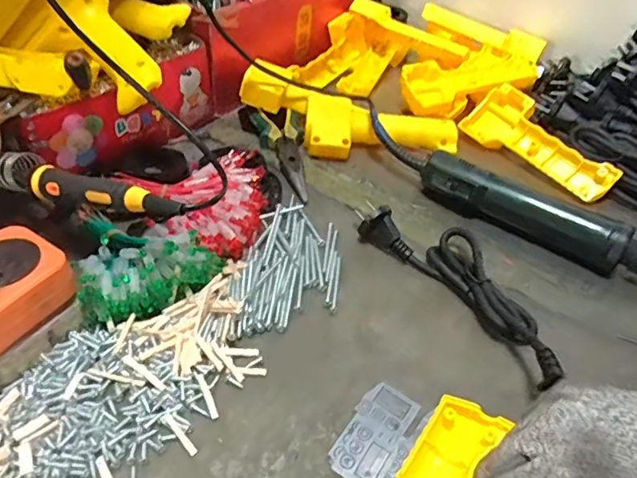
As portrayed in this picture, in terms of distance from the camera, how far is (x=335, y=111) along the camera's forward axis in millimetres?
544

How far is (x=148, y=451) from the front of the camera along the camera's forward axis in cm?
31.2

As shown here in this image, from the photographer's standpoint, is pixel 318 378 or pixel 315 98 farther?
pixel 315 98

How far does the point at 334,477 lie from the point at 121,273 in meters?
0.199

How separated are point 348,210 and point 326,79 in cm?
25.9

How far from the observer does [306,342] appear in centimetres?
38.0

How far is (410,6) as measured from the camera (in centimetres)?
77.6

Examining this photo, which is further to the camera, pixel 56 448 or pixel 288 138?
pixel 288 138

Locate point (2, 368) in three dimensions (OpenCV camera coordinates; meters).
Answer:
(-0.195, 0.080, 0.325)

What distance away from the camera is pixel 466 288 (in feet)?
1.340

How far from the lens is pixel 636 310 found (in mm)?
420

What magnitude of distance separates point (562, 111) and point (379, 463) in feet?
1.411

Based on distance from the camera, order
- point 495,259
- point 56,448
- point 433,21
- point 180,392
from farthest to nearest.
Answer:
point 433,21, point 495,259, point 180,392, point 56,448

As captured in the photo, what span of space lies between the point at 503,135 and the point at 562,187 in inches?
3.64

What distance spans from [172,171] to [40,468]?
0.299 meters

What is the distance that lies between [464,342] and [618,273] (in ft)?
0.526

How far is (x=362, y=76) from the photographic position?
2.191ft

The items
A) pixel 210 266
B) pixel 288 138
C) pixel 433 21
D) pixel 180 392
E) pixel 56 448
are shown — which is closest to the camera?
pixel 56 448

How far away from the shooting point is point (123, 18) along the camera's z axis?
0.518 m

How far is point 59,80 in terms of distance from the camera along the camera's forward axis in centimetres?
42.1

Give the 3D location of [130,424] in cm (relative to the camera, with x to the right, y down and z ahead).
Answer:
(-11.5, 11.3, 32.1)

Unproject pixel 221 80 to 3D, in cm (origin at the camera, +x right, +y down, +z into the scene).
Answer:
(-11.0, -18.1, 60.2)

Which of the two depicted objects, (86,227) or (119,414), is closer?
(119,414)
